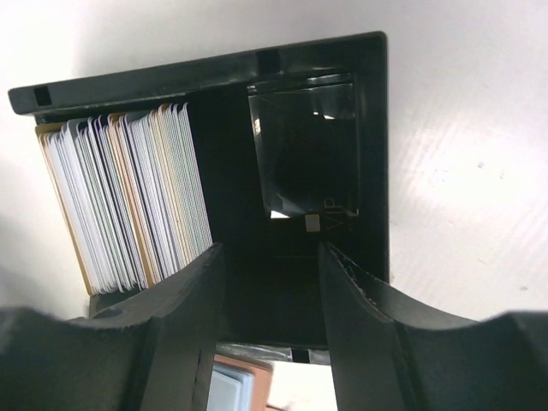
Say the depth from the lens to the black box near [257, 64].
11.9 cm.
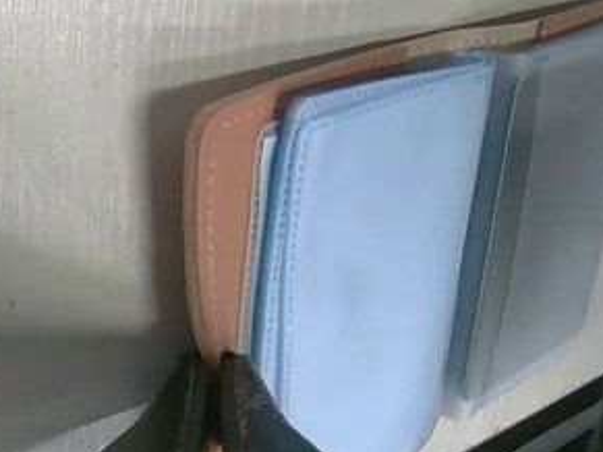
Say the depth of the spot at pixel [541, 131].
18.7 cm.
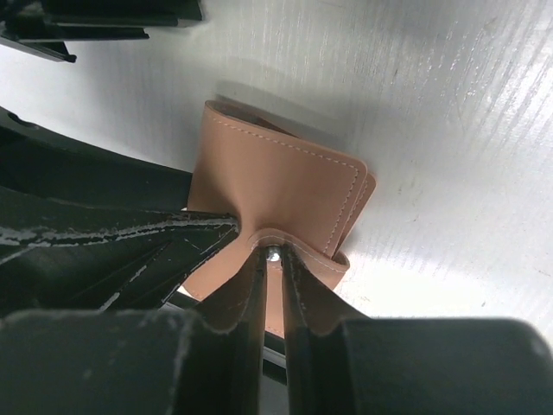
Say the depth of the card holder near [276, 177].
13.6 cm.
